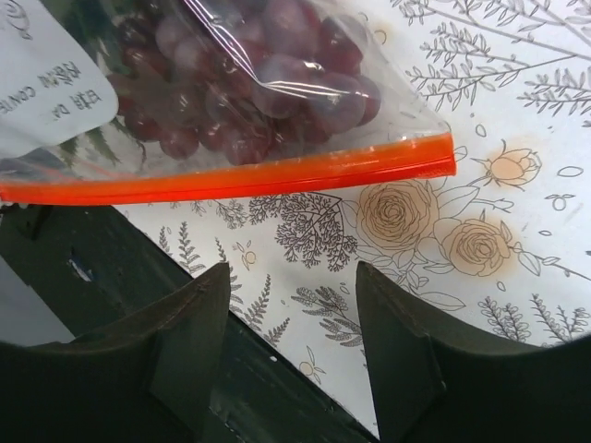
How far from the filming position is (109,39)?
0.126 metres

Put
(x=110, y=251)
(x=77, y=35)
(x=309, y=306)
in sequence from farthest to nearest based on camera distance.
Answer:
(x=110, y=251) > (x=309, y=306) > (x=77, y=35)

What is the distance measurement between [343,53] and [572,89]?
10.4 centimetres

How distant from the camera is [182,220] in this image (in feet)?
0.806

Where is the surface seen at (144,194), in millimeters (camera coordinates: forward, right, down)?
(162, -68, -14)

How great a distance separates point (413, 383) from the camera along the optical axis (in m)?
0.077

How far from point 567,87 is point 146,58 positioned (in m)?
0.169

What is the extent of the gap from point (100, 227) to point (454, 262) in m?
0.257

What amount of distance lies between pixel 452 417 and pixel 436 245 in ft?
0.406

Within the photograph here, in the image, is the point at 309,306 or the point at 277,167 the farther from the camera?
the point at 309,306

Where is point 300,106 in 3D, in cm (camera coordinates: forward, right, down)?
(12.5, 0.2, -4.1)

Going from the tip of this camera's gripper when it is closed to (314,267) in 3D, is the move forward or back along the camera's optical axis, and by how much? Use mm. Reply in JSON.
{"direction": "forward", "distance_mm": 56}

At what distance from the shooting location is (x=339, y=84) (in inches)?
4.84

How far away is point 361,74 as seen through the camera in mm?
125

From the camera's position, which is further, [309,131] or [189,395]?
[309,131]

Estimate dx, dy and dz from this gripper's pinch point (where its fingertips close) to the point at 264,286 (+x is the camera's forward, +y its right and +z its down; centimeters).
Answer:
(7.1, -1.8, 1.8)

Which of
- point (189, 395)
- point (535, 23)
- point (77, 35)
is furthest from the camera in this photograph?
point (535, 23)

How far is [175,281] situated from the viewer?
0.827ft

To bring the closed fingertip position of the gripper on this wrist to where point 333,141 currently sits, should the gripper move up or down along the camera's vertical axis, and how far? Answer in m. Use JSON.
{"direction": "up", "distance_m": 0.049}

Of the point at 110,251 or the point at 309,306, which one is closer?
the point at 309,306

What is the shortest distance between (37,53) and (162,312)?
0.346ft

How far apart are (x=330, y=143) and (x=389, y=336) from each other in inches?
2.67

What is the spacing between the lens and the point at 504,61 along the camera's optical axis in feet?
0.524

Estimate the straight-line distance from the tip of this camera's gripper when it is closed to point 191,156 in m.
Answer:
0.063

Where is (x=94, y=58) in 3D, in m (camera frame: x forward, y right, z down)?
(0.128, -0.072, -0.060)

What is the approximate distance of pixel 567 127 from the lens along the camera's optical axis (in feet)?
0.496

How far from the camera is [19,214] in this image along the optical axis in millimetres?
325
